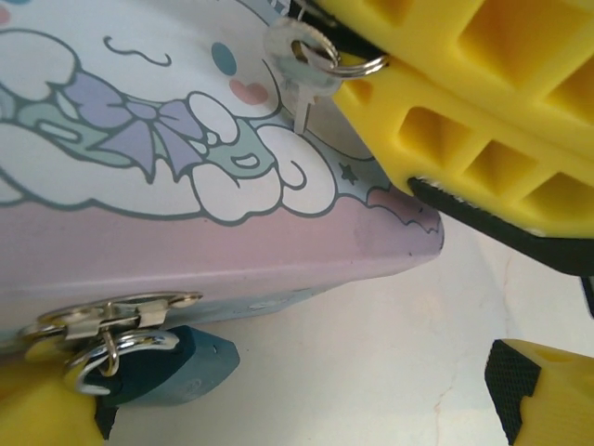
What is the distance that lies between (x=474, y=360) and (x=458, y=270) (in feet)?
0.202

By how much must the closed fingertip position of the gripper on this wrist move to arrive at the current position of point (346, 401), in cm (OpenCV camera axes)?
(1.9, 4.1, 5.8)

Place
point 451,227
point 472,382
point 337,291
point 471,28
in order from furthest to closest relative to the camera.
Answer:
point 451,227 > point 472,382 > point 337,291 > point 471,28

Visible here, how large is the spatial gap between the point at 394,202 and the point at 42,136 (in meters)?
0.073

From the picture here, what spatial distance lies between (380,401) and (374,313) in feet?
0.133

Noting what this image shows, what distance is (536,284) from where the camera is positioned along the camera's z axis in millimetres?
346

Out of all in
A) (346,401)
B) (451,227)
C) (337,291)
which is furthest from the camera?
(451,227)

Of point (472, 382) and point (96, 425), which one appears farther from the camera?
point (472, 382)

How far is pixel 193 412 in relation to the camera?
0.113 metres

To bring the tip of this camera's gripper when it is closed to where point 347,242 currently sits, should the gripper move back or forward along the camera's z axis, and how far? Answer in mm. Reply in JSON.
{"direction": "back", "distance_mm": 20}

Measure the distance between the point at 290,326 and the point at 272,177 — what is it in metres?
0.097

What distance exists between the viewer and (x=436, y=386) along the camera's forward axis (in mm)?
192

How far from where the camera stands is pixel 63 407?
0.237ft

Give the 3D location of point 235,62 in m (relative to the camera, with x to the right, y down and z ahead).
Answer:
(-0.013, -0.032, 0.073)

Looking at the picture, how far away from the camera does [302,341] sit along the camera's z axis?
150 mm

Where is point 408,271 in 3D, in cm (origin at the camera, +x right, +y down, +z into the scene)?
(6.7, 3.1, 22.0)

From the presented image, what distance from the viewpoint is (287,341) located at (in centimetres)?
14.6

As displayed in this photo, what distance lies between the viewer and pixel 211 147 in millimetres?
61

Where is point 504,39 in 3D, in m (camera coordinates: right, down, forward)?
(0.025, -0.022, 0.044)

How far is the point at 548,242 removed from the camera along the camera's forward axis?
0.198 ft

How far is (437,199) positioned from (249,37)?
2.07 inches

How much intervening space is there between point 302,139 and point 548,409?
7.3 centimetres

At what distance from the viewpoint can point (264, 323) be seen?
14.3cm

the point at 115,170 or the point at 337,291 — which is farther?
the point at 337,291

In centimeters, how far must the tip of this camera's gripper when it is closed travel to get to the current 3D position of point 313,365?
6.1

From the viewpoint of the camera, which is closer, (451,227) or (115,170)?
(115,170)

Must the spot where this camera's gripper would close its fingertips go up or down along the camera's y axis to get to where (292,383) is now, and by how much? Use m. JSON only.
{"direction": "down", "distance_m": 0.027}
